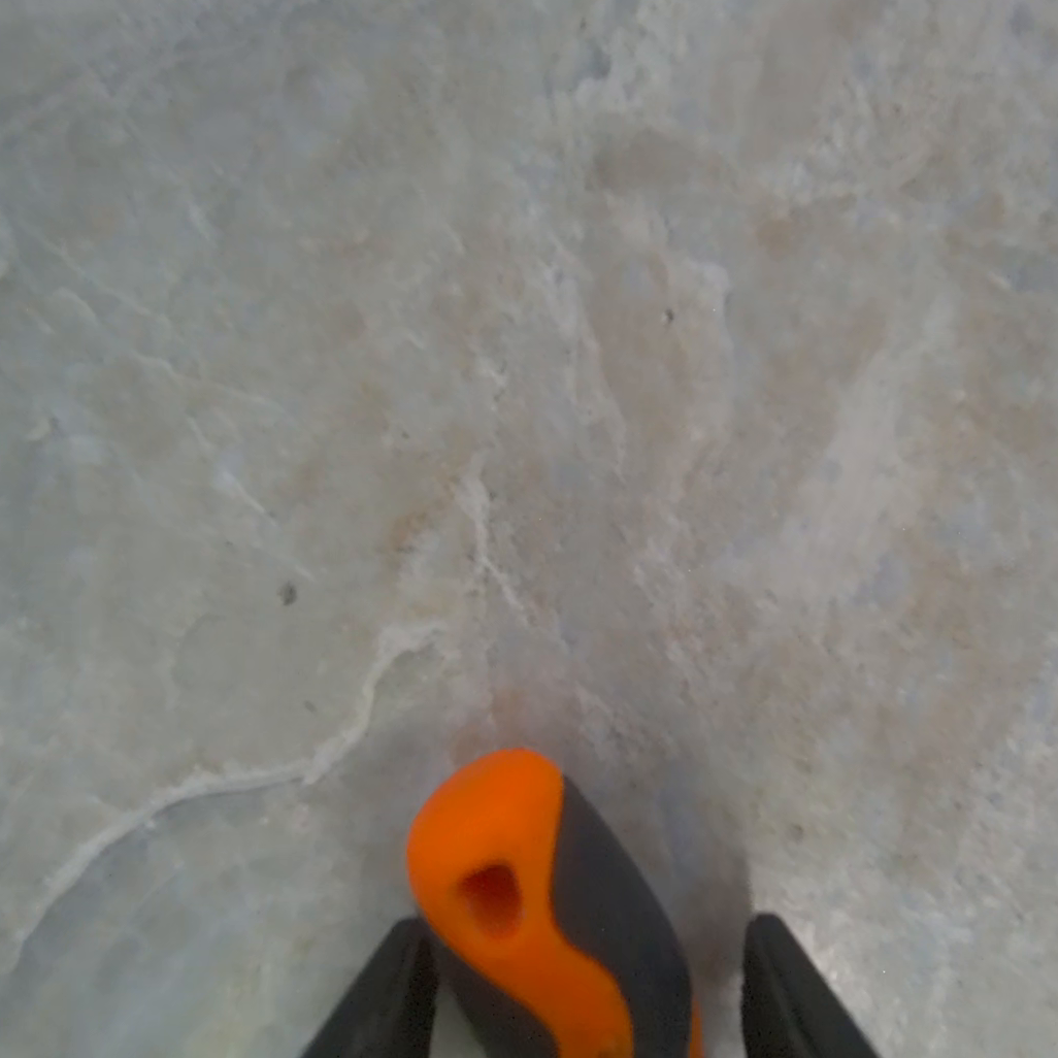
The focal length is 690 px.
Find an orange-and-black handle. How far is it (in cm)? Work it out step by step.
Pixel: (560, 949)
Endpoints: (477, 1032), (667, 922)
Size in the image = √((667 - 477)² + (1032 - 922)²) = 220 px
True size ≈ 2.5 cm
Distance = focal length · true size / size in the image = 690 · 2.5 / 220 = 7.8 cm
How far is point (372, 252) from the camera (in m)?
0.09
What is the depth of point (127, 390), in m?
0.09
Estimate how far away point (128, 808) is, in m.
0.09
